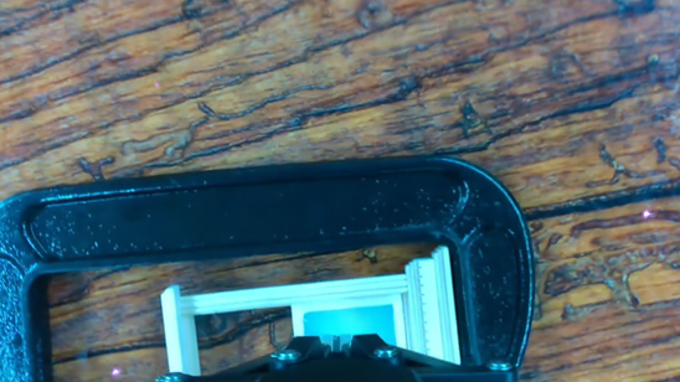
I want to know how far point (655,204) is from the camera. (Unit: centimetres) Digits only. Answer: 29.3
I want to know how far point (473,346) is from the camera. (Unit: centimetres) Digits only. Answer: 27.6
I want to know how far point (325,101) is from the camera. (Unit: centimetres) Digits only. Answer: 29.7
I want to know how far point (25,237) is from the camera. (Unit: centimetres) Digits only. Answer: 29.1
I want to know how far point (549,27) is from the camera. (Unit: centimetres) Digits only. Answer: 29.3
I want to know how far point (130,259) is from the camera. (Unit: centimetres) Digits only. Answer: 28.6
